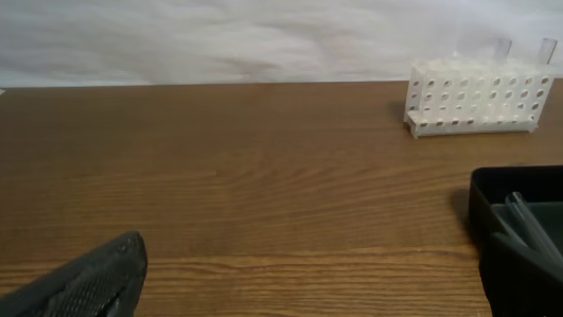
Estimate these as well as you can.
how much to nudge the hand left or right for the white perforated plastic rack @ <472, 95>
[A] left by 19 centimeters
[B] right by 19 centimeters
[B]
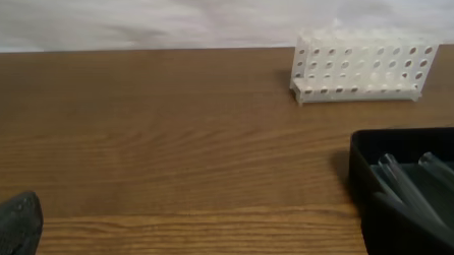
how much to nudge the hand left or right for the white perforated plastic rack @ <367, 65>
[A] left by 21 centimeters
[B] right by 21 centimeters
[B]
